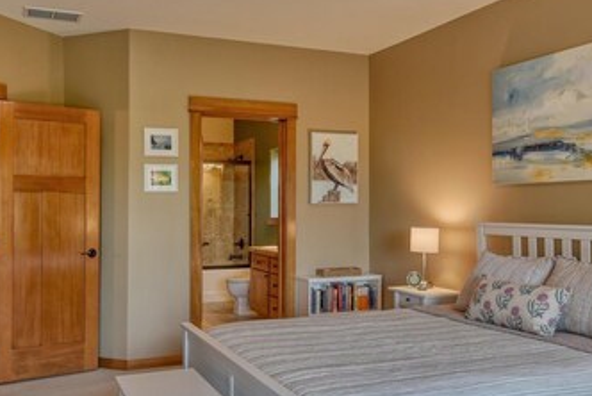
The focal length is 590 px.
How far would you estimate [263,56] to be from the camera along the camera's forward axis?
515cm

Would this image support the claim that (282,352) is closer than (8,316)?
Yes

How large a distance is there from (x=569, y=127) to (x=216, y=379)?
2505mm

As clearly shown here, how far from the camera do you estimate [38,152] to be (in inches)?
172

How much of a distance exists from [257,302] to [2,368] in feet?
10.8

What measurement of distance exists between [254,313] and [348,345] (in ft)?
15.0

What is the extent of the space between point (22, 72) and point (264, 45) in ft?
6.51

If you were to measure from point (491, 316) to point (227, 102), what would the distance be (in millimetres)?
2830

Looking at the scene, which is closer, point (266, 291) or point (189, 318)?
point (189, 318)

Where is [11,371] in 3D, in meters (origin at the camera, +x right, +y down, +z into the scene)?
(-2.08, 1.27, 4.21)

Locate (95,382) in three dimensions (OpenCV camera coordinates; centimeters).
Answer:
(-148, 136, 425)

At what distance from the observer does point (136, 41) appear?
15.4ft

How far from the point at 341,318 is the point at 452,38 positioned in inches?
94.5

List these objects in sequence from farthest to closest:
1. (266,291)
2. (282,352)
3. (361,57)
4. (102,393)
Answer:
(266,291)
(361,57)
(102,393)
(282,352)

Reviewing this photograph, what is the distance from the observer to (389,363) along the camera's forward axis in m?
2.46

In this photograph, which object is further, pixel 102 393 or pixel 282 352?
pixel 102 393

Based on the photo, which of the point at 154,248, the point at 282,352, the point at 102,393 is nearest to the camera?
the point at 282,352

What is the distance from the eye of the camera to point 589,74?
136 inches

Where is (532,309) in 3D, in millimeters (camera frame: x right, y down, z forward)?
(1184, 562, 2992)

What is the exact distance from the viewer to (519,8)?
3959mm

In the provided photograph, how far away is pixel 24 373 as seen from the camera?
4.27m

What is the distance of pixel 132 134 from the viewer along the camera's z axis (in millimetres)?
4683

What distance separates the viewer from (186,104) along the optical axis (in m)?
4.87
